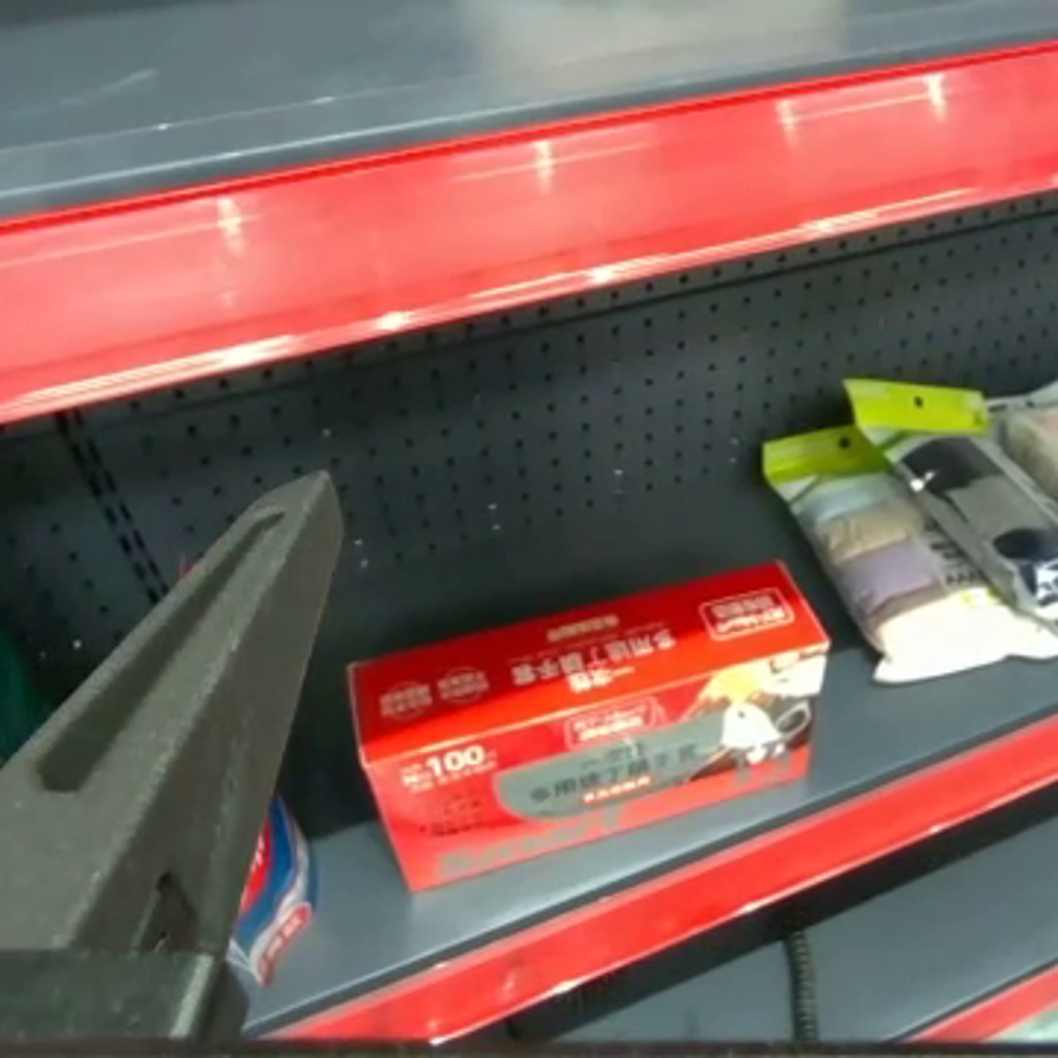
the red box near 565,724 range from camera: 47.0 cm
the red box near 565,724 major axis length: 23.5 cm
